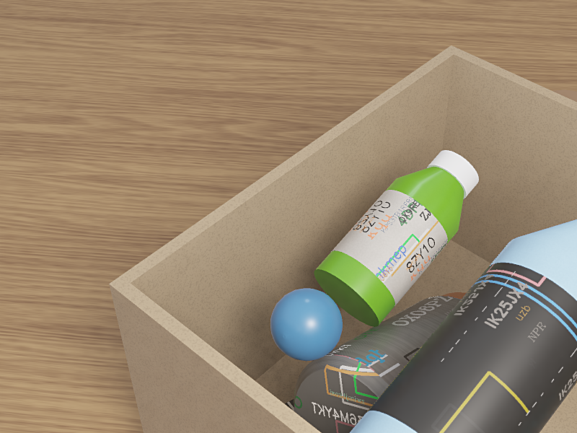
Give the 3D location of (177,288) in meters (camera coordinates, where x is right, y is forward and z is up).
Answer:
(-0.062, 0.514, -0.040)

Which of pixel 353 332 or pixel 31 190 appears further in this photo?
pixel 31 190

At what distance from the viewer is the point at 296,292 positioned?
50.1 cm

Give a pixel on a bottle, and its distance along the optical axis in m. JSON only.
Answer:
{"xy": [397, 239], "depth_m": 0.526}

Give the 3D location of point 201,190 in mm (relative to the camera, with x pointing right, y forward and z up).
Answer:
(-74, 786, 23)

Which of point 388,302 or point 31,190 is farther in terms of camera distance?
point 31,190

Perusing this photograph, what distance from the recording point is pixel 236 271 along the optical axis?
1.809 ft

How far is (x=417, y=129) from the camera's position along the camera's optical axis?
64.0cm

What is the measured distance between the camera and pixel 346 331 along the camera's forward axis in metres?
0.667

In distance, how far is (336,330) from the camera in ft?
1.624

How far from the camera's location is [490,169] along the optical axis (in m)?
0.659

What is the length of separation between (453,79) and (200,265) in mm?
238

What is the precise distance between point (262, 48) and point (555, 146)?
1.352ft

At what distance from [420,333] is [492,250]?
204 mm

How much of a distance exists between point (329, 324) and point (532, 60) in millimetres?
525

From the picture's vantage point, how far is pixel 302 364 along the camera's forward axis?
2.121 feet

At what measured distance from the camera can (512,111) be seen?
0.616 metres
